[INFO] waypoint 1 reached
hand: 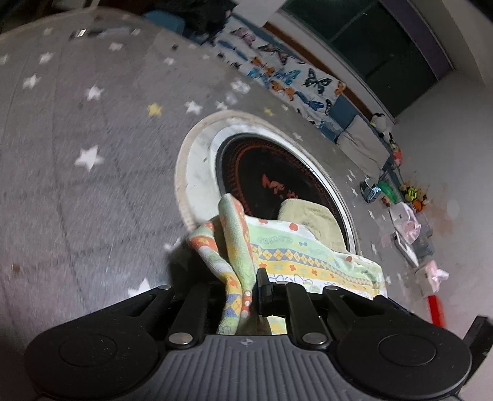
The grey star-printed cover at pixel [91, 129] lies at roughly 16 cm from the camera.
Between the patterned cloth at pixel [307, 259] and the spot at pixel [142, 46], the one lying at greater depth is the spot at pixel [142, 46].
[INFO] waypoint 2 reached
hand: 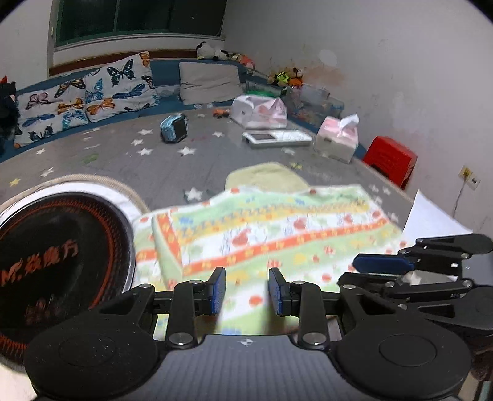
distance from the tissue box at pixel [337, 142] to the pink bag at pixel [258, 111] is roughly 18 cm
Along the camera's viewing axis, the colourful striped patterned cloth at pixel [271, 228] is 22 cm out.
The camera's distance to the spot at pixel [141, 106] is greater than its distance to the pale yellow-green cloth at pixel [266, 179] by 118 cm.
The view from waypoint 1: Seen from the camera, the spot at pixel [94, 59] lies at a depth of 20 cm.
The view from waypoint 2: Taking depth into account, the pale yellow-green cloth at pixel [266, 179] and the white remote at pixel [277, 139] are 17 cm apart.
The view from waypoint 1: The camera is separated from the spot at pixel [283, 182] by 31 cm.
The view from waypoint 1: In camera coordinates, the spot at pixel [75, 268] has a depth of 11 cm.
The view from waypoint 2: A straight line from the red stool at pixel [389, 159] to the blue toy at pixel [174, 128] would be 129 cm long.
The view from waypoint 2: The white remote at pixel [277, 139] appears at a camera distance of 43 cm.
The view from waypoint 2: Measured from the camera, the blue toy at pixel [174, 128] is 36 cm away.
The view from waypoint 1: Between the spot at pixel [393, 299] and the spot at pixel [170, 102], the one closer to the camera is the spot at pixel [170, 102].
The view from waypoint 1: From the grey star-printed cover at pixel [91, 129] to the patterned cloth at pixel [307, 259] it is 23 cm.
